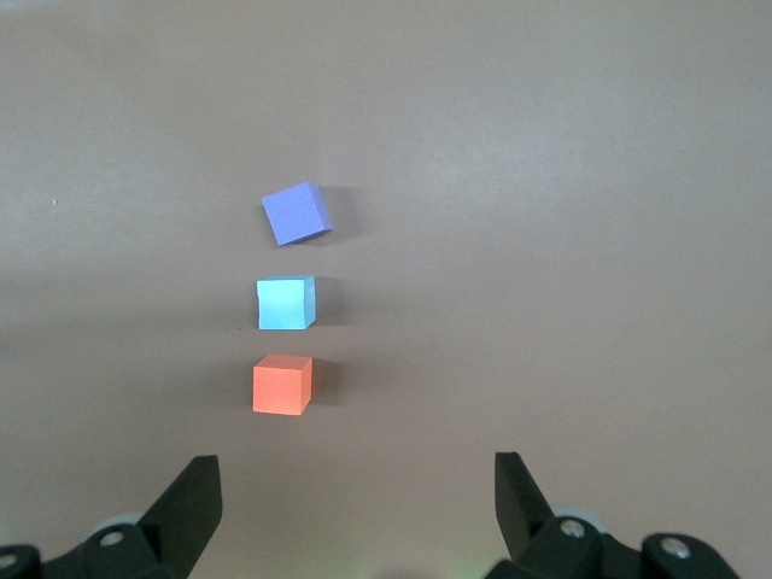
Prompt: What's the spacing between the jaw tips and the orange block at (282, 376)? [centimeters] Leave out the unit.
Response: 44.9

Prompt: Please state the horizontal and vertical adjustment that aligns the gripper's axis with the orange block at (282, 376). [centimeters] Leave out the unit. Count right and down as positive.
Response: -12.0, 9.8

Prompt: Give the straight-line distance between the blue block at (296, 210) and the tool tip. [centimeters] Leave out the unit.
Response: 43.0

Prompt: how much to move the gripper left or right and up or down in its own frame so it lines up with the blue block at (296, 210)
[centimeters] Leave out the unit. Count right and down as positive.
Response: -9.5, -10.9

